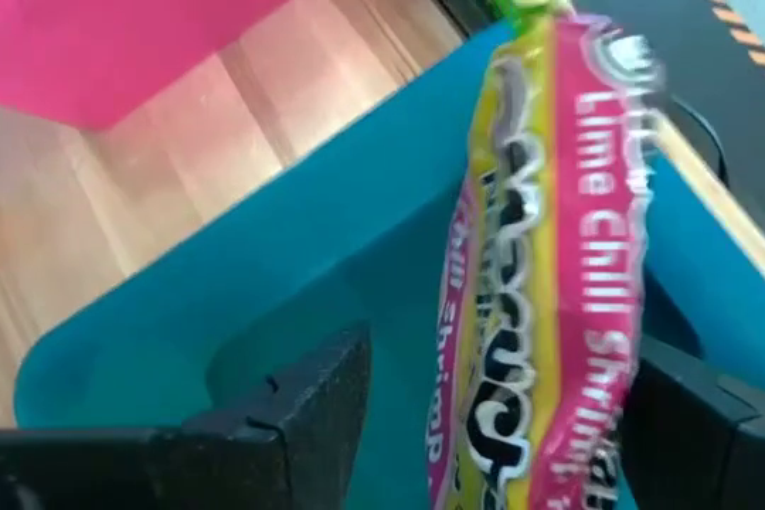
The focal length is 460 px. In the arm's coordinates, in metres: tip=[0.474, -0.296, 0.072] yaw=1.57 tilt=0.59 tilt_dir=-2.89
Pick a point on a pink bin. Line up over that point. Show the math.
Pink bin: pixel (80, 57)
Going straight down, the gripper lands at: (484, 333)
Error right in the image ≈ -0.158 m
Error up in the image ≈ 0.107 m
Image right, in the arm's axes = (cos(yaw), sin(yaw)) = (cos(1.57), sin(1.57)) = (0.001, 1.000)
Image up, in the arm's axes = (-sin(yaw), cos(yaw)) = (-1.000, 0.001)
Move = error right * image right + error up * image up = -0.158 * (0.001, 1.000) + 0.107 * (-1.000, 0.001) = (-0.107, -0.158) m
Target = tip + move = (0.474, -0.296) + (-0.107, -0.158) = (0.367, -0.454) m
Length of the move = sqrt((-0.107)^2 + (-0.158)^2) = 0.191 m
Lined up already (within 0.02 m)? 0.191 >= 0.02, so no
